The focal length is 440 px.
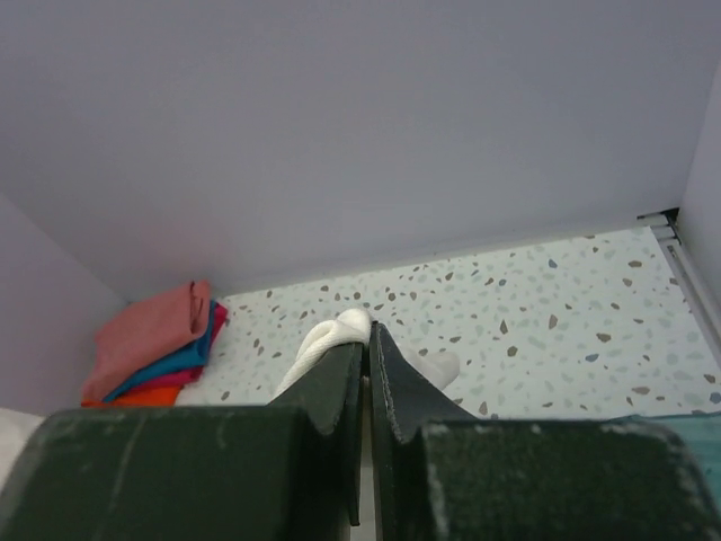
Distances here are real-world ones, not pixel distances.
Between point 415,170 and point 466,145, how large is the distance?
92 millimetres

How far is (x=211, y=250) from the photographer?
910 millimetres

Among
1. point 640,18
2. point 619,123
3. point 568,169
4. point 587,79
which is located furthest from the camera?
point 568,169

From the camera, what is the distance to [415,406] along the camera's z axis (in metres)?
0.078

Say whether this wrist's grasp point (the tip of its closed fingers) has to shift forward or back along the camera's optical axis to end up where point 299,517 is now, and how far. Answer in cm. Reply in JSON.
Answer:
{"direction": "back", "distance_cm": 11.1}

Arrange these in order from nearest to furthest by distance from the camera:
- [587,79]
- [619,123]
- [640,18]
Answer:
[640,18]
[587,79]
[619,123]

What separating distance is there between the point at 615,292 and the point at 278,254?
2.012 feet

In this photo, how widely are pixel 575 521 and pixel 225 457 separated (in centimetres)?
2.4

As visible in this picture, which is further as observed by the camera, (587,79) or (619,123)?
(619,123)

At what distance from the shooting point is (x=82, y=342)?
0.951 m

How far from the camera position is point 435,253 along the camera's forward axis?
0.852 metres

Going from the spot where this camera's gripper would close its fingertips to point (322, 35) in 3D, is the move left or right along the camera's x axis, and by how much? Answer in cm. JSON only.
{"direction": "left", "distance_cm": 6.0}

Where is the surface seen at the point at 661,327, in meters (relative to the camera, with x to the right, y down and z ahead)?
(0.417, 0.071, 0.625)

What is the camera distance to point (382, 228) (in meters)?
0.833

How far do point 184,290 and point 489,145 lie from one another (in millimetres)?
656

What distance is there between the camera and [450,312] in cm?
75.5

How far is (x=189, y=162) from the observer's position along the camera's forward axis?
746 mm

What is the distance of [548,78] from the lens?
0.599 meters

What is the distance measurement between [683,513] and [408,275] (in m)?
0.811

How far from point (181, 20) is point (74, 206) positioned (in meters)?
0.465

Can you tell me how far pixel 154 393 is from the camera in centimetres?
81.9

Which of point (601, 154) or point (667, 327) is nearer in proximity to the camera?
point (667, 327)

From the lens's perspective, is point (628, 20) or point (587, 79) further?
point (587, 79)

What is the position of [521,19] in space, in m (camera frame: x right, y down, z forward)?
(0.188, -0.321, 0.545)

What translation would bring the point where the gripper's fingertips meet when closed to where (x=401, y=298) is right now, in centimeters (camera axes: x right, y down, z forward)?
(6.0, 2.0, 66.0)

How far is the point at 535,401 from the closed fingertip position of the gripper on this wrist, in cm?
54.5

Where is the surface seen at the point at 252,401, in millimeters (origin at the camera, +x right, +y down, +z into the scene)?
(-202, 216, 767)
